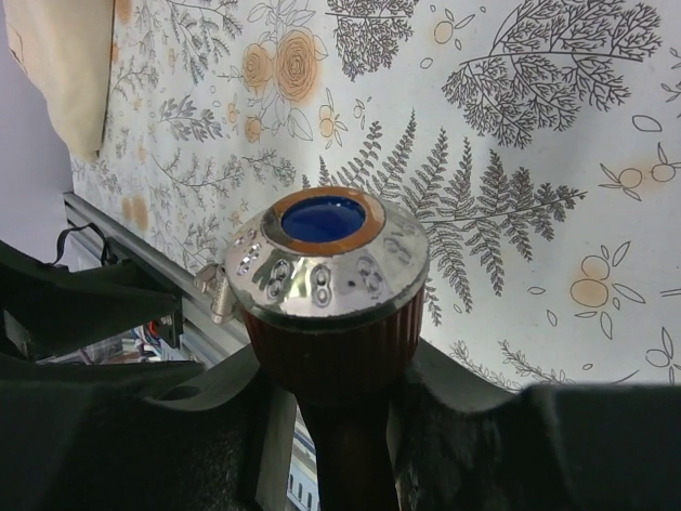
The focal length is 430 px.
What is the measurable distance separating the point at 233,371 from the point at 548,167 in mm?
137

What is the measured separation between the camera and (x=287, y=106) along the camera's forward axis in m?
0.26

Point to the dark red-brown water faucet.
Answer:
[327, 267]

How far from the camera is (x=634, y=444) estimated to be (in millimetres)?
31

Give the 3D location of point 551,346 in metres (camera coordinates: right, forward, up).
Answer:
(0.086, 0.171, -0.037)

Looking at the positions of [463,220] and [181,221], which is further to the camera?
[181,221]

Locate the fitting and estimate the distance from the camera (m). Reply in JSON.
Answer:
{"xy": [217, 291], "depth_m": 0.334}

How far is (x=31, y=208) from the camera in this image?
650 millimetres

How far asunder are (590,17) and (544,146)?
4.3 cm

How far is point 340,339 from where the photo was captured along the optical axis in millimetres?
71

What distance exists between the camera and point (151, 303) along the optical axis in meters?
0.27

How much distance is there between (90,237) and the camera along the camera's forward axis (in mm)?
610

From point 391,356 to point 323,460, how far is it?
0.120 feet

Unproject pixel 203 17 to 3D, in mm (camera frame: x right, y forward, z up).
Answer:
(-99, 305, 171)

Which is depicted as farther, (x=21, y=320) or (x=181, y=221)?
(x=181, y=221)

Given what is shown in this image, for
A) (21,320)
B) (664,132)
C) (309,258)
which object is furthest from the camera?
(21,320)

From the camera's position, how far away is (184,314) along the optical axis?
0.42 meters

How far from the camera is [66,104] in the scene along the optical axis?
0.45 m

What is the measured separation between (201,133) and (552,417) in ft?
1.13
